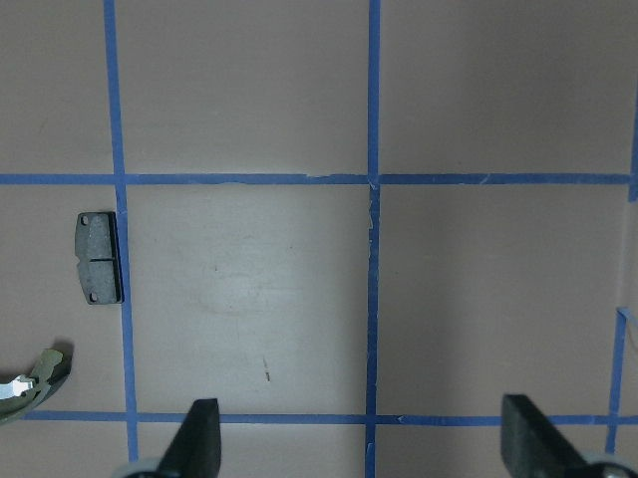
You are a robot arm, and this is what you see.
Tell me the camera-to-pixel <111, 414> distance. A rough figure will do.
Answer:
I'd estimate 469 mm.
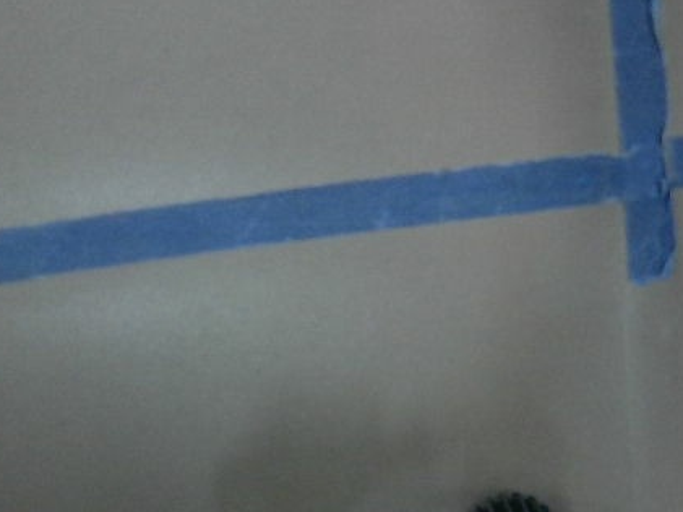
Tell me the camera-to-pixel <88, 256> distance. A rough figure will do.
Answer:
I'd estimate 151 mm.
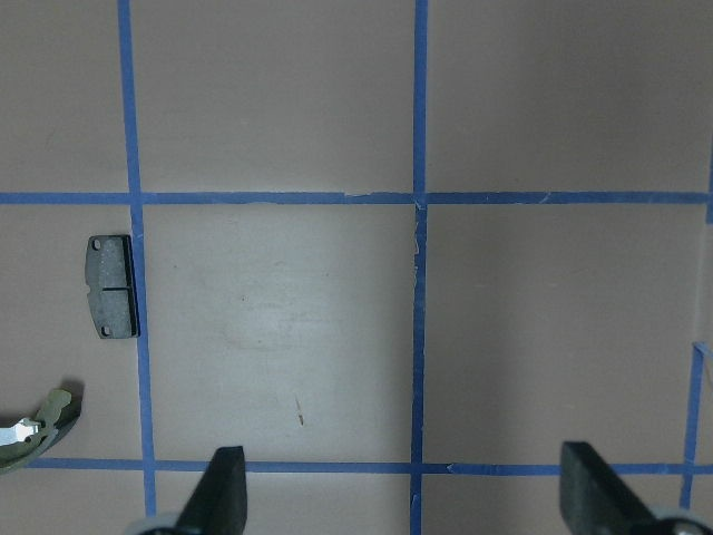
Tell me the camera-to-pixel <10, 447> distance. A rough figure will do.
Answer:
I'd estimate 441 mm.
